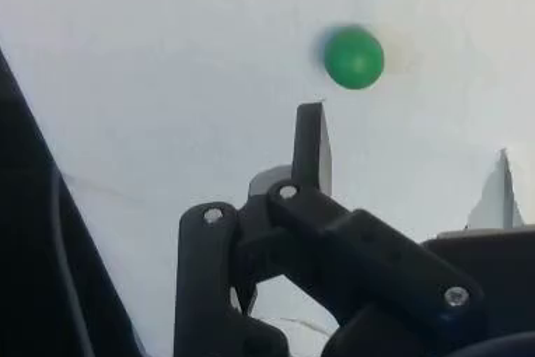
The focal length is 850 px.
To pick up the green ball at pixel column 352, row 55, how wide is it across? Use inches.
1.6 in
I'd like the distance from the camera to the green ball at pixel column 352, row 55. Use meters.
0.592 m
